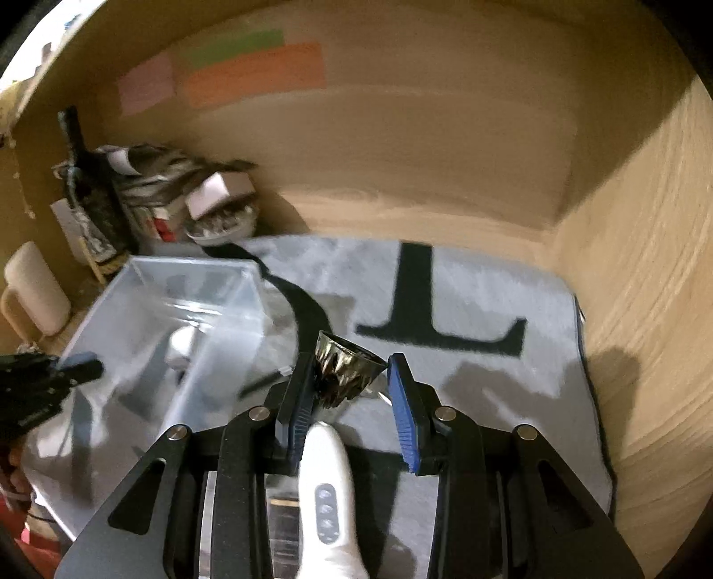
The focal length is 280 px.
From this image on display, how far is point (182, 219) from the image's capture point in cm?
32.8

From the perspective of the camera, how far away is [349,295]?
0.284 m

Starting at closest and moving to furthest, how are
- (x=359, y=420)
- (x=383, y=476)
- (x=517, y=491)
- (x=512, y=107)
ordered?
(x=517, y=491) < (x=383, y=476) < (x=359, y=420) < (x=512, y=107)

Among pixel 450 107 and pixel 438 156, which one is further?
pixel 438 156

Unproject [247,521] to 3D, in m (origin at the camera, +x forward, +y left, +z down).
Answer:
(0.039, 0.021, 0.046)

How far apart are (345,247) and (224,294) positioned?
160mm

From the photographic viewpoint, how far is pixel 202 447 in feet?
0.213

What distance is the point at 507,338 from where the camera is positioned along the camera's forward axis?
0.236 meters

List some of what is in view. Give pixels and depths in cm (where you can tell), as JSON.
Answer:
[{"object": "clear bin", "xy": [147, 321]}, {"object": "shiny cone", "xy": [346, 370], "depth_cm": 11.0}, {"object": "grey mat", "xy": [468, 312], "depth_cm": 26.2}]

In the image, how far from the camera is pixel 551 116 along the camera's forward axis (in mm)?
204

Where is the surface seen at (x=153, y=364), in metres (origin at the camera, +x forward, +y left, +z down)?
(0.221, 0.198, 0.070)

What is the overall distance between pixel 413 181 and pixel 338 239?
0.122m

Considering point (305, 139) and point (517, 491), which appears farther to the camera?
point (305, 139)

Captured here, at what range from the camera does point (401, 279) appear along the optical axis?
297 millimetres

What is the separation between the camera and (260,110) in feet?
0.936

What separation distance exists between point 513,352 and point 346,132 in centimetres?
30.6

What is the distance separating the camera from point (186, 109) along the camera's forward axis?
28.7 centimetres

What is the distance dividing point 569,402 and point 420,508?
162 mm
